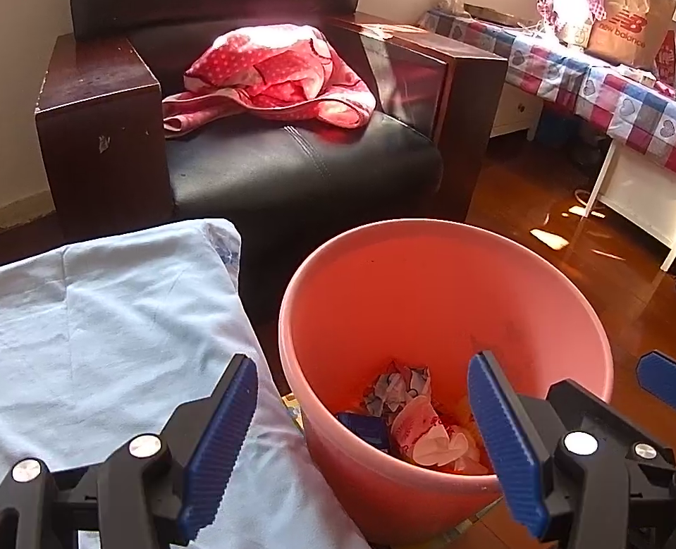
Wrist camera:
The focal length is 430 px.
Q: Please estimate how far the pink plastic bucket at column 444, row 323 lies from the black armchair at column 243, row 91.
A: About 67.6 cm.
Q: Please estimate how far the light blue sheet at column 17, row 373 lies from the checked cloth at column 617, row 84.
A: About 151.0 cm.
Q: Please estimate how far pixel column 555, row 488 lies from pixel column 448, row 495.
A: About 14.6 cm.
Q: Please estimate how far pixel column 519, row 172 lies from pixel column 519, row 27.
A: About 61.0 cm.
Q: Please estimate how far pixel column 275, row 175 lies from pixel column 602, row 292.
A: About 96.3 cm.
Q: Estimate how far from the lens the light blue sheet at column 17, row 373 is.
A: About 24.6 cm.
